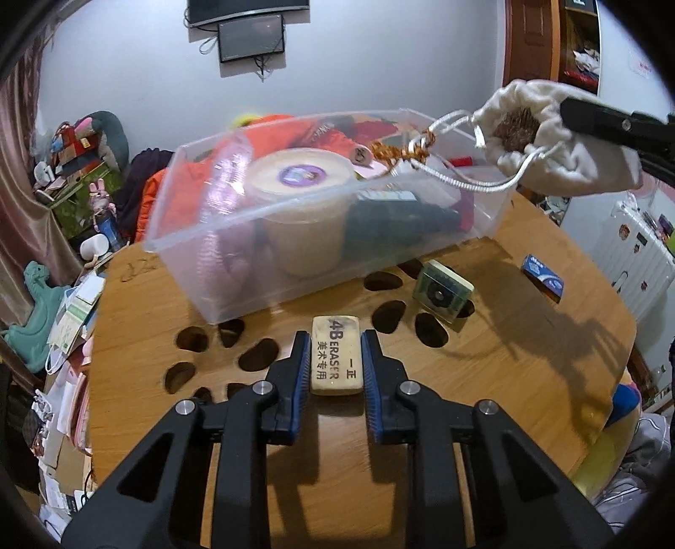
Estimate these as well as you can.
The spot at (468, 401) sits 11.8 centimeters from the camera.
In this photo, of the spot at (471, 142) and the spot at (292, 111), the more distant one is the spot at (292, 111).
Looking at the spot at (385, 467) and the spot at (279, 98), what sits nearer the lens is the spot at (385, 467).
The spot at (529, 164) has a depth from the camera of 8.9 centimeters.
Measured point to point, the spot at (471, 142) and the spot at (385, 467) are 25.4 centimeters apart.
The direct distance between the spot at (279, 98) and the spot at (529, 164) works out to 175.3 centimeters.
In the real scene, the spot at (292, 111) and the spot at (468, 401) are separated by 181.9 centimeters, point to point.
